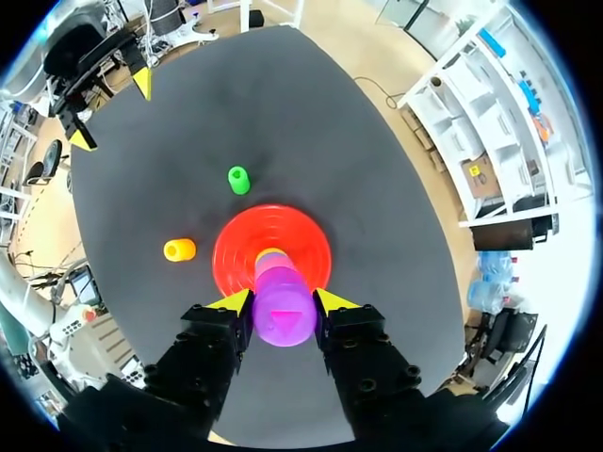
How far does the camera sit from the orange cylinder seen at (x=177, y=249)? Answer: around 0.221 m
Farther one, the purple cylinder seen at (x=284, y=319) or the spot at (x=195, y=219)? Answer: the spot at (x=195, y=219)
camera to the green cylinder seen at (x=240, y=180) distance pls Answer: around 0.243 m
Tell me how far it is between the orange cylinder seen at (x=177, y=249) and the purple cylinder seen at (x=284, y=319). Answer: around 0.202 m
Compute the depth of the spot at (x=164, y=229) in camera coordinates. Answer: around 0.271 m
